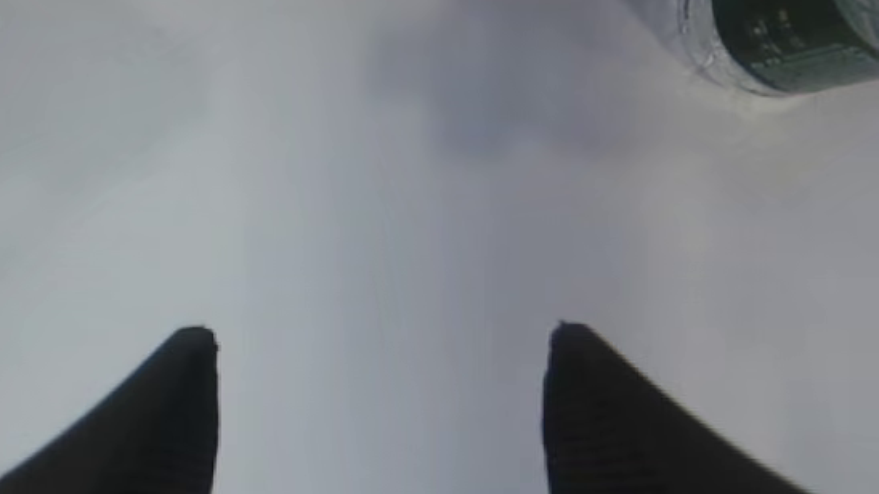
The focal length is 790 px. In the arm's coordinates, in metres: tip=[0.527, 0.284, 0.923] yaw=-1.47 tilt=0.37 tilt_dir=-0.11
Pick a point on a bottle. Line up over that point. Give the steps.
Bottle: pixel (780, 4)
Going straight down, the gripper lands at: (340, 266)
Error right in the picture ≈ 0.114 m
Error up in the picture ≈ 0.078 m
Picture right, in the arm's axes = (cos(yaw), sin(yaw)) = (cos(-1.47), sin(-1.47)) = (0.101, -0.995)
Picture up, in the arm's axes = (-sin(yaw), cos(yaw)) = (0.995, 0.101)
Move = error right × picture right + error up × picture up = 0.114 × (0.101, -0.995) + 0.078 × (0.995, 0.101) = (0.089, -0.106) m
New position = tip + move = (0.527, 0.284) + (0.089, -0.106) = (0.616, 0.178) m
Length of the move = √(0.089² + (-0.106)²) = 0.138 m
Lined up before the move (within 0.02 m)? 0.138 ≥ 0.02, so no
